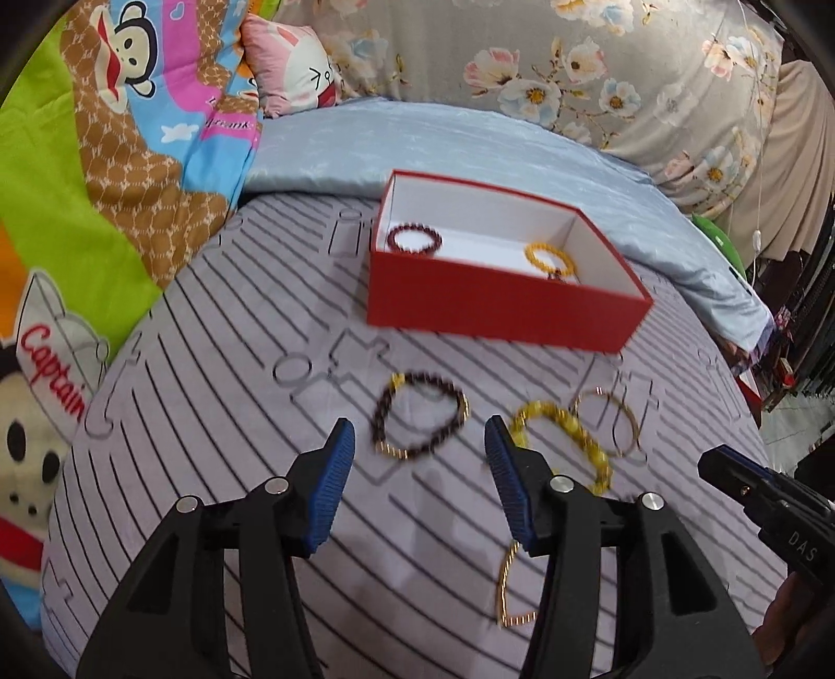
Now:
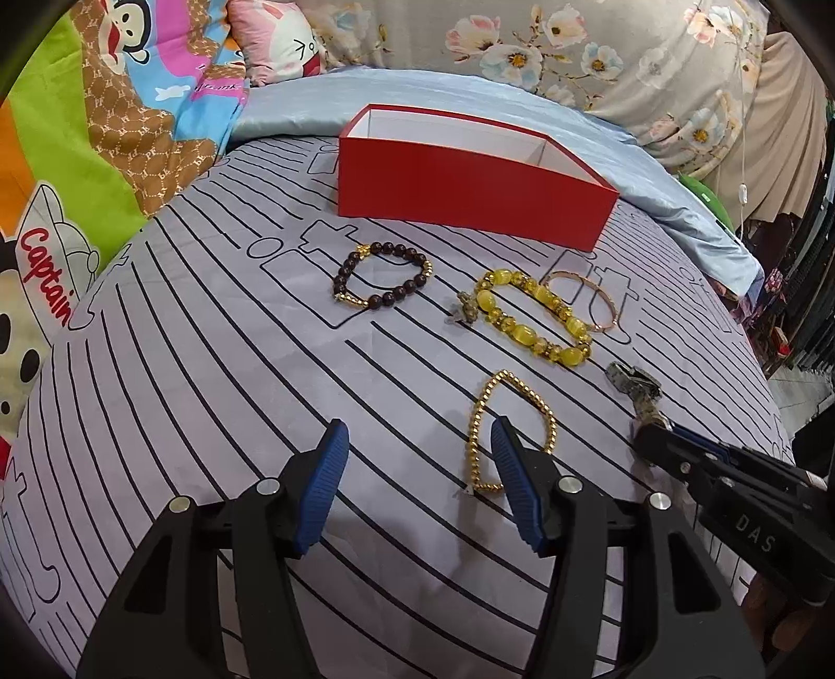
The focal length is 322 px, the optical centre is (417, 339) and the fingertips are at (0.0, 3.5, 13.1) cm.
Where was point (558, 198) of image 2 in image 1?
[593, 311]
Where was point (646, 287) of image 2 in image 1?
[666, 387]
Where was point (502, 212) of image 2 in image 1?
[536, 324]
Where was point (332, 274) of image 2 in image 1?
[368, 413]
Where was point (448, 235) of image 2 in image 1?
[482, 353]
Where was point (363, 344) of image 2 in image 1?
[406, 500]
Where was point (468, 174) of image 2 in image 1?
[509, 295]
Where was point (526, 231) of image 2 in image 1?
[558, 339]
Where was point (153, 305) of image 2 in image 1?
[180, 433]
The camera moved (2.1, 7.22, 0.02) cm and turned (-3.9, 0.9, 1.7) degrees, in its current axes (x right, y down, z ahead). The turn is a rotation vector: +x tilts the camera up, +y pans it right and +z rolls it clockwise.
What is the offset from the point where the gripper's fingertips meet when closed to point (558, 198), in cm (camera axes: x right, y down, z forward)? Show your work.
Same point in image 1: (593, 311)
Lens distortion: too large to triangulate
Estimated depth ≈ 21.9 cm
Right of the camera ≈ 11.1 cm
Down from the camera ≈ -11.1 cm
From the fingertips = (right, down, depth) - fingertips = (11.1, -11.1, 21.9) - (0.0, 3.5, 13.1) = (11.1, -14.6, 8.8) cm
Is that point where the fingertips would close? no
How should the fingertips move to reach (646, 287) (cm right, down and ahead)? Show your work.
Same point in image 1: (666, 387)
Lens distortion: too large to triangulate
Estimated depth ≈ 24.4 cm
Right of the camera ≈ 21.6 cm
Down from the camera ≈ -4.9 cm
From the fingertips = (right, down, depth) - fingertips = (21.6, -4.9, 24.4) - (0.0, 3.5, 13.1) = (21.6, -8.4, 11.3) cm
Is that point where the fingertips would close? no
